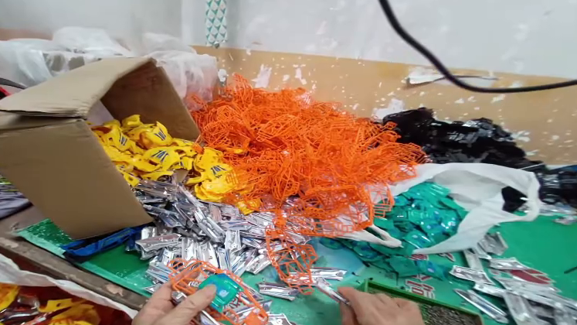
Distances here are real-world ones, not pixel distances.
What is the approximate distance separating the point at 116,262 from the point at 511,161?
0.904m

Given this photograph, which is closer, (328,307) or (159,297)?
(159,297)

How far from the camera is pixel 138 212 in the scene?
338mm

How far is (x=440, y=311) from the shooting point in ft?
1.034

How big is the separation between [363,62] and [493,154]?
0.487 m

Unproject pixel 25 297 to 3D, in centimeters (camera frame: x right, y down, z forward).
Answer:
(-40.7, 27.4, 29.2)

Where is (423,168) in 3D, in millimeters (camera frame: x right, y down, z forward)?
(279, 22, 563)

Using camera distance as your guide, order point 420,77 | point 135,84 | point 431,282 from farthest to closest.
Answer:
point 420,77 > point 135,84 > point 431,282

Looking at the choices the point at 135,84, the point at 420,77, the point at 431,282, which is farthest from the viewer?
the point at 420,77

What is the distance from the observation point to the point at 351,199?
0.459m

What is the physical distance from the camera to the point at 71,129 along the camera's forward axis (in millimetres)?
262

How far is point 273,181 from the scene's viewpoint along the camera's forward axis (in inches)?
20.22

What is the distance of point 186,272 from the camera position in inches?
9.59

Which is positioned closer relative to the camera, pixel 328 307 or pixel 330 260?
pixel 328 307

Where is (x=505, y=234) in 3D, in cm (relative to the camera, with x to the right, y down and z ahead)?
(43.3, 19.6, 53.4)

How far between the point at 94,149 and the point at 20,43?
61.4 centimetres

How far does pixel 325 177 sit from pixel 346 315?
1.060ft

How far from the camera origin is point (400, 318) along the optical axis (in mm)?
220

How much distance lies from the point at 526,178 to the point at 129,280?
70.7 cm

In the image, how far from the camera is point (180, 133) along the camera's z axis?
0.582 metres

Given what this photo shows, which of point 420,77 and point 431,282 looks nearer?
point 431,282

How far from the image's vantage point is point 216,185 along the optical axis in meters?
0.481

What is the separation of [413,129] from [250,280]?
68.0 centimetres
